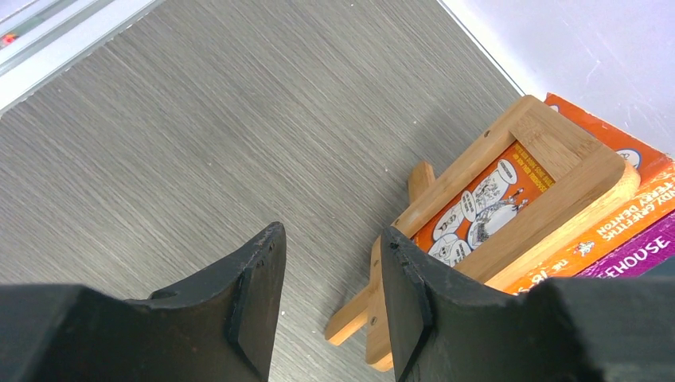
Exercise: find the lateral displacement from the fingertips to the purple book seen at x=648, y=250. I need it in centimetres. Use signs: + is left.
-16
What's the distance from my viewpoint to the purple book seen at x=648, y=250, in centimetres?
17
